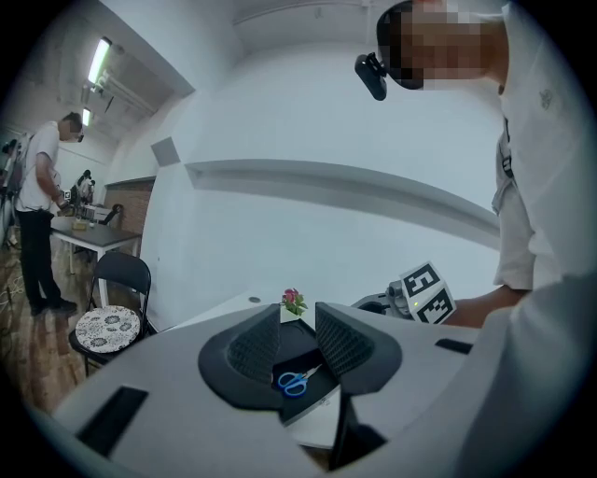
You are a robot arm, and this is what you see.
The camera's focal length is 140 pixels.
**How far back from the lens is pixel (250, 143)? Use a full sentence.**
The image puts pixel (250, 143) at a depth of 67.6cm.

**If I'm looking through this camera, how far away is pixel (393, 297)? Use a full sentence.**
The camera sees pixel (393, 297) at a depth of 20.4cm.

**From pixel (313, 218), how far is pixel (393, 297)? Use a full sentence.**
The estimated distance from pixel (393, 297) to pixel (313, 218) is 57.1cm.

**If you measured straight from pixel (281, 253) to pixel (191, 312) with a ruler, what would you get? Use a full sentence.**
Pixel (281, 253) and pixel (191, 312) are 98.9cm apart.

